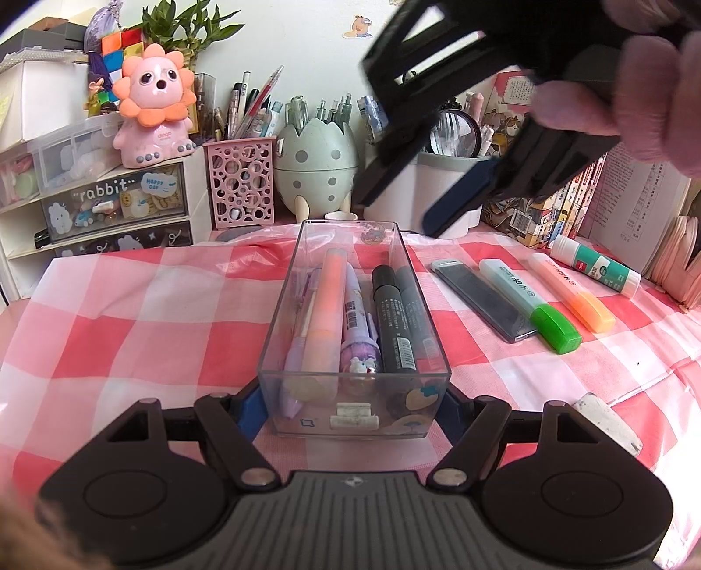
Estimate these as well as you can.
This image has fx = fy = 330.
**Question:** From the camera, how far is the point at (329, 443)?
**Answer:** Estimated at 13.8 cm.

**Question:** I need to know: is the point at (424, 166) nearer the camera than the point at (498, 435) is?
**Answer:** no

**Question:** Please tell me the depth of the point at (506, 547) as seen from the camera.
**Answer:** The camera is 4.1 cm from the point at (506, 547).

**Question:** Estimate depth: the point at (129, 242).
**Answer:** 23.0 cm.

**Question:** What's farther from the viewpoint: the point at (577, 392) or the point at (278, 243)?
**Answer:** The point at (278, 243) is further.

